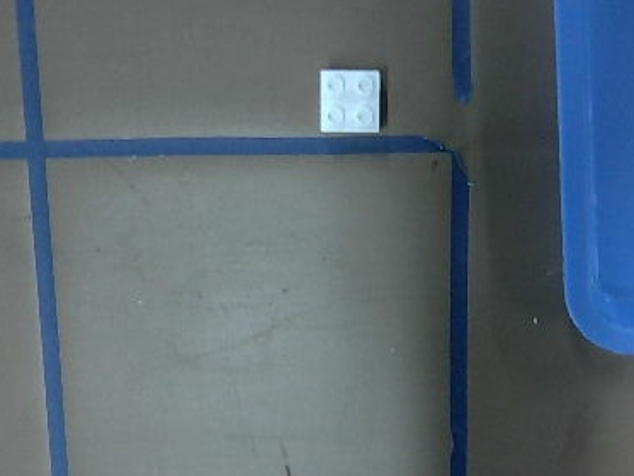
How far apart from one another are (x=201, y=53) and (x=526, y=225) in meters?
0.207

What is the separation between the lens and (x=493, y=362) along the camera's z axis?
0.458 m

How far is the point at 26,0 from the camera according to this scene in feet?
1.470

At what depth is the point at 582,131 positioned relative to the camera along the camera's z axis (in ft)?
1.318

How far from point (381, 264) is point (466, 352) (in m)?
0.073

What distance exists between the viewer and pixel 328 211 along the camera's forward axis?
1.483ft

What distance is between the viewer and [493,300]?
0.452 meters

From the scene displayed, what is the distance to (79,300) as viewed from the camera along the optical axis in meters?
0.473

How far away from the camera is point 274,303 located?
0.463m

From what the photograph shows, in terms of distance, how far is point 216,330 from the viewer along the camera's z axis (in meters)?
0.469

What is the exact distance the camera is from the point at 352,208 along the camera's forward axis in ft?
1.478

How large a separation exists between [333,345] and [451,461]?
10.0 cm

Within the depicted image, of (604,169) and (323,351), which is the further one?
(323,351)

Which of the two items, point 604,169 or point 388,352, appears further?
point 388,352

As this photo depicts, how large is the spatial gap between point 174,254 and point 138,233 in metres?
0.023

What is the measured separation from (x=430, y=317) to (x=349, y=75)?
0.146m

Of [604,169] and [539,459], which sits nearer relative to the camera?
[604,169]

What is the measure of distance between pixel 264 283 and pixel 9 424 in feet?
0.583

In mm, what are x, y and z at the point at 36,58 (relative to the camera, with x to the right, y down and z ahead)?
(-156, -100, 453)

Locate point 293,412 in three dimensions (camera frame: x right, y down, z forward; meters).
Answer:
(-0.014, 0.104, 0.472)

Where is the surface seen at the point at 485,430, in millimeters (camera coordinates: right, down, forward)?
(100, 115, 465)
